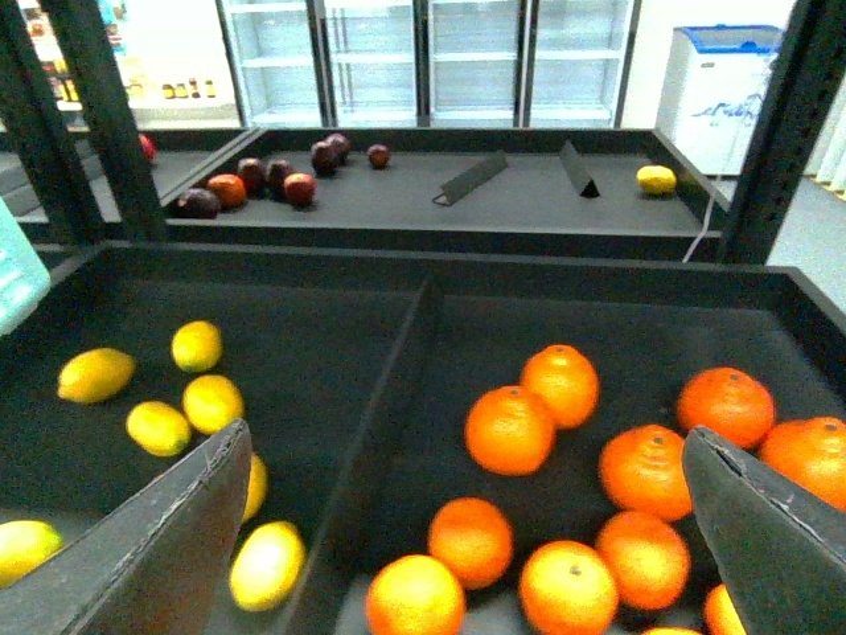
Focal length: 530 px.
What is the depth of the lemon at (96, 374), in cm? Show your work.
True size ≈ 7.3 cm
Endpoints: (96, 349), (96, 401)
Size in pixels = 401 − 349 = 52 px
Depth = focal length × true size / size in pixels = 530 × 7.3 / 52 = 74.4 cm
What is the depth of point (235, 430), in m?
0.093
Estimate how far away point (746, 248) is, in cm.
85.0
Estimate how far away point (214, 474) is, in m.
0.083
